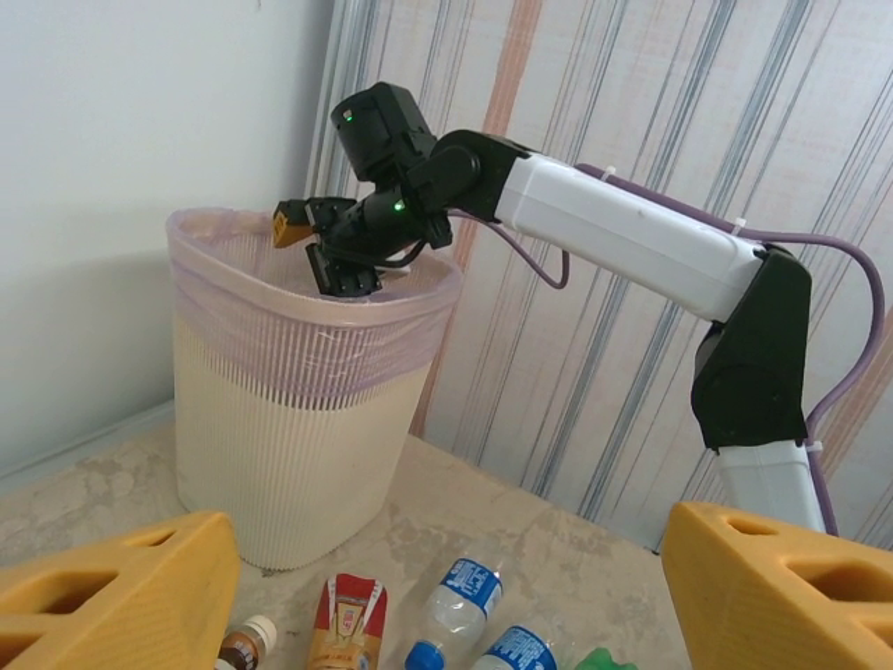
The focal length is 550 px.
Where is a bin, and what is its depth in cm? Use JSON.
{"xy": [299, 383], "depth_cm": 44.4}
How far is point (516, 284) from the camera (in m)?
0.775
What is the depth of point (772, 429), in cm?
35.6
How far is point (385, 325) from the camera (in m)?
0.453
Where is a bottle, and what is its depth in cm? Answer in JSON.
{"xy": [466, 596], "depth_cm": 50.1}
